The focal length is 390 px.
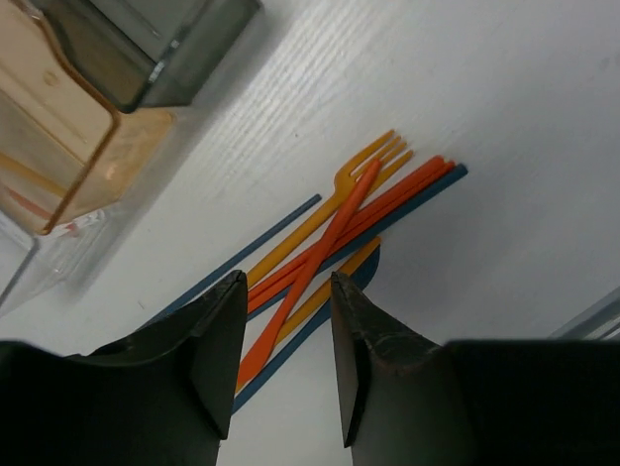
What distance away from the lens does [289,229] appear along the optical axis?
0.241m

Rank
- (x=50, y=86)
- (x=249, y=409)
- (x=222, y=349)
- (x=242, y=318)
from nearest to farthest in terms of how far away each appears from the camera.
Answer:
(x=222, y=349) < (x=242, y=318) < (x=50, y=86) < (x=249, y=409)

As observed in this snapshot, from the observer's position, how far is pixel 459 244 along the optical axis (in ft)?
0.757

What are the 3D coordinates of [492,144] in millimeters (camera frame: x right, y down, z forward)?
(99, -48, 213)

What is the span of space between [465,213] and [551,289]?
0.070 meters

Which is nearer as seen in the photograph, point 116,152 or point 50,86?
point 116,152

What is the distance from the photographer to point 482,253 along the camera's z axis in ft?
0.756

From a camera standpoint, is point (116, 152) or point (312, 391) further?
point (312, 391)

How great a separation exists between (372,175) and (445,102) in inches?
2.13

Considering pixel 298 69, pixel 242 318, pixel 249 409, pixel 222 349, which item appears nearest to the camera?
pixel 222 349

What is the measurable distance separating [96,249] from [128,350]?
0.224 meters

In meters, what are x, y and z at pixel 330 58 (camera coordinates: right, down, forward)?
(0.011, -0.095, 0.211)

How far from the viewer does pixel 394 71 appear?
0.209 meters

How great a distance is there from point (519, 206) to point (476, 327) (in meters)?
0.079

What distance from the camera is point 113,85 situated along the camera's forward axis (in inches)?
6.80

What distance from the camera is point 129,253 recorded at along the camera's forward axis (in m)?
0.263

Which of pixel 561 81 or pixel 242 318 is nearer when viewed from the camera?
pixel 242 318

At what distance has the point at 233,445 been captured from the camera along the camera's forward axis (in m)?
0.299

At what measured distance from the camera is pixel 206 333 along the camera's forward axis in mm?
88

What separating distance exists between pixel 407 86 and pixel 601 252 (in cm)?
14.4

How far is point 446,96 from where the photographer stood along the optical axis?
209 mm

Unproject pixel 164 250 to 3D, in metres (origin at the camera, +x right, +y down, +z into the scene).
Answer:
(-0.097, 0.012, 0.259)

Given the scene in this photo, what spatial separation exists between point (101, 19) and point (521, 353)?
0.878 ft
